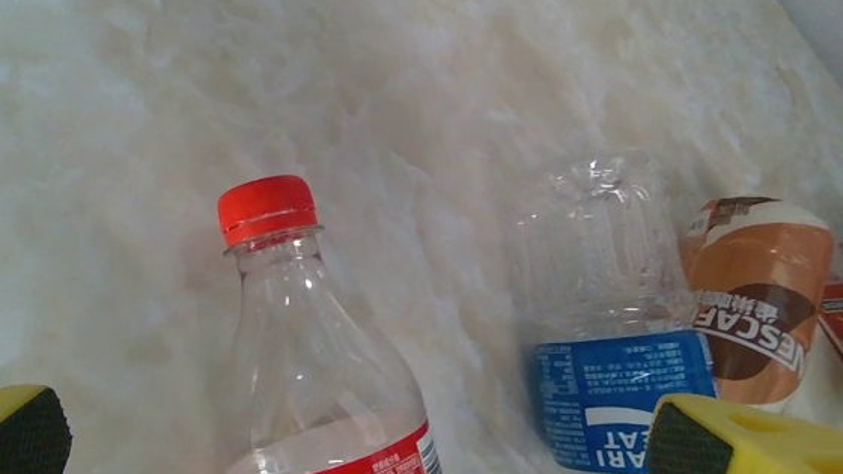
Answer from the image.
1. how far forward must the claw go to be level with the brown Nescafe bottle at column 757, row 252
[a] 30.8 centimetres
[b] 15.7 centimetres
[b] 15.7 centimetres
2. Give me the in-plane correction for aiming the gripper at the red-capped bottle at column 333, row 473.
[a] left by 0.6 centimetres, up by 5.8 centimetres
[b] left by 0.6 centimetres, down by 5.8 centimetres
[b] left by 0.6 centimetres, down by 5.8 centimetres
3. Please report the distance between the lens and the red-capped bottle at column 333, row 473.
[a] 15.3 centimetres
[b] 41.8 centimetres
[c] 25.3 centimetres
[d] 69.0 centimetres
[a] 15.3 centimetres
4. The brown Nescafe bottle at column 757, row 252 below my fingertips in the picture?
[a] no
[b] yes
[a] no
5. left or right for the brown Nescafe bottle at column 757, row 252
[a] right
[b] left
[a] right
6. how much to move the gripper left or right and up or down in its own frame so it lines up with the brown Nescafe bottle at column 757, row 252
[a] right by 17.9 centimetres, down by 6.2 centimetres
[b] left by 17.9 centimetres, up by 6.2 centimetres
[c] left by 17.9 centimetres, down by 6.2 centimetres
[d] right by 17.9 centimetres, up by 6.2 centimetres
[a] right by 17.9 centimetres, down by 6.2 centimetres
